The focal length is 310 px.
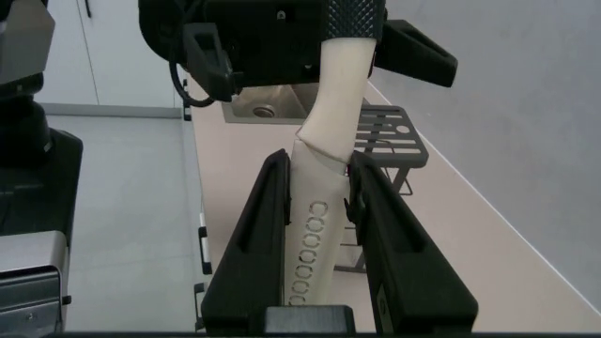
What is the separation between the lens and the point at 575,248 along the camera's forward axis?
502mm

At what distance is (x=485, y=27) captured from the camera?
0.624 m

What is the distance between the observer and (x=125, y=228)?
128.1cm

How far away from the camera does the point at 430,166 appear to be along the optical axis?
2.261 ft

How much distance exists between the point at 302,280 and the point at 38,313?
1.240 ft

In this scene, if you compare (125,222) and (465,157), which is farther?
(125,222)

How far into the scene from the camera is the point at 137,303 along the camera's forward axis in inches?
41.85

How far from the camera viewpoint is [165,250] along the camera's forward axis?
1.208 m

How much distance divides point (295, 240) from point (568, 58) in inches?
24.41

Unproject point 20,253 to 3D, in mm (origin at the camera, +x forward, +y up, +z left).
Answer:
(340, -97, 315)

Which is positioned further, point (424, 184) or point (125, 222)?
point (125, 222)

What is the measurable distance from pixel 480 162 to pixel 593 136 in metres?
0.198

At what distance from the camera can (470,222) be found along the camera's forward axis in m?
0.573

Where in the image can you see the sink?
(272, 99)

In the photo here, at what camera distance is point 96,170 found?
4.938 feet

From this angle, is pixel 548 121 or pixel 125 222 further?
pixel 125 222

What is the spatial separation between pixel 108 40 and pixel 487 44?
162.9 cm

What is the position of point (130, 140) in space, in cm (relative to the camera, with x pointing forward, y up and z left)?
(167.6, 15.5, 93.2)
